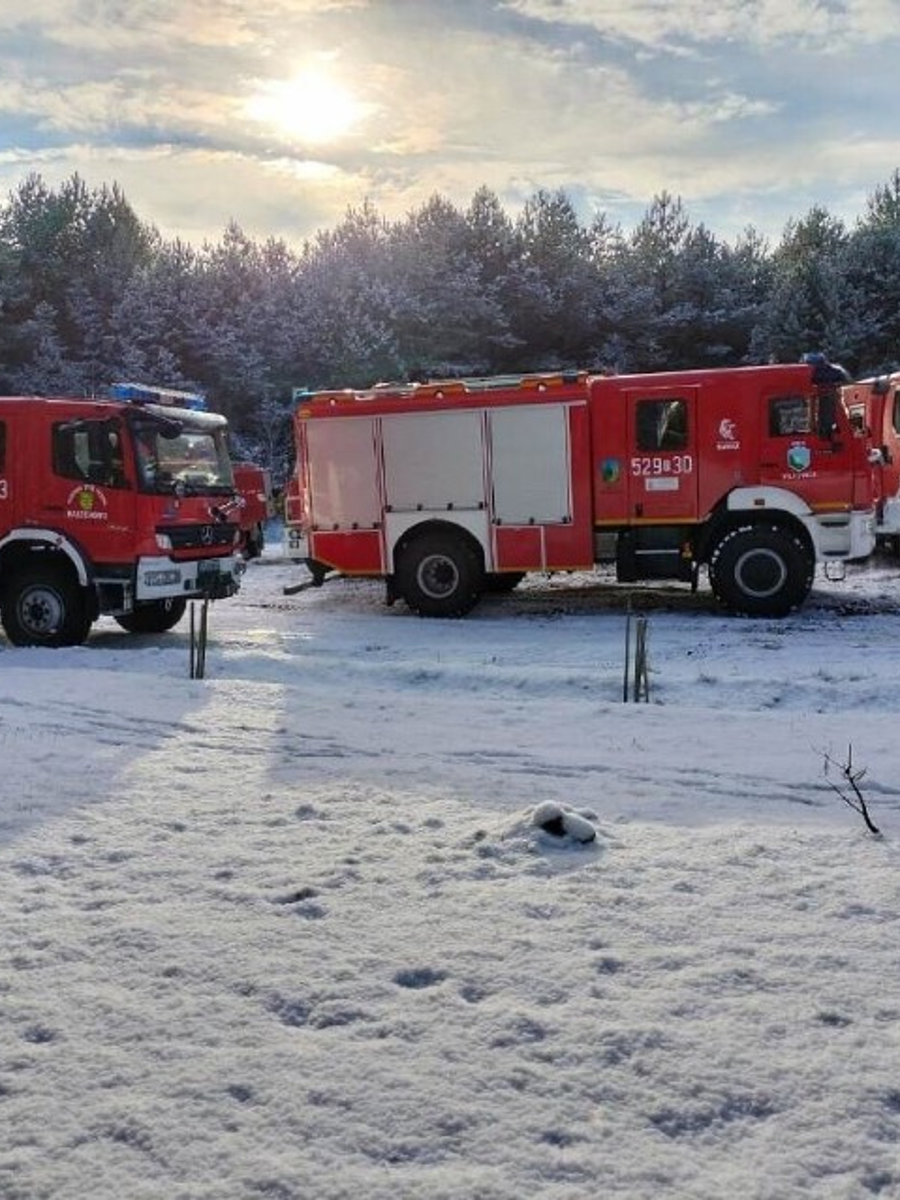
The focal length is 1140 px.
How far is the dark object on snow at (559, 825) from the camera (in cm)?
473.8
